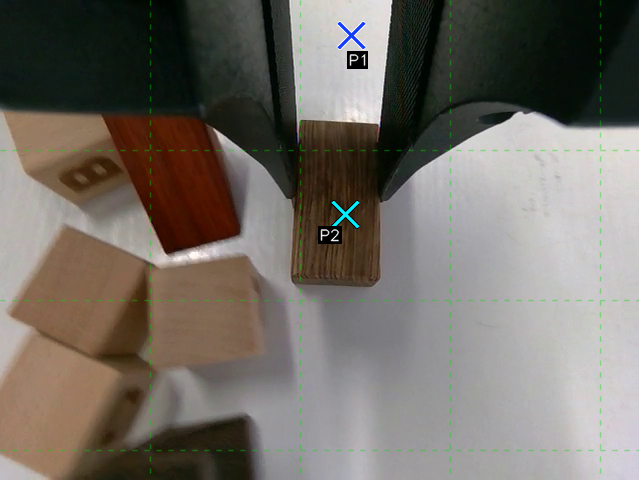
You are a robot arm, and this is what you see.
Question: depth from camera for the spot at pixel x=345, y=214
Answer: Depth: 0.137 meters.

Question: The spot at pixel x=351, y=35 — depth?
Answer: Estimated at 0.063 meters.

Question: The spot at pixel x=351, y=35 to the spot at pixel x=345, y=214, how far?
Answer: I'd say 0.078 meters.

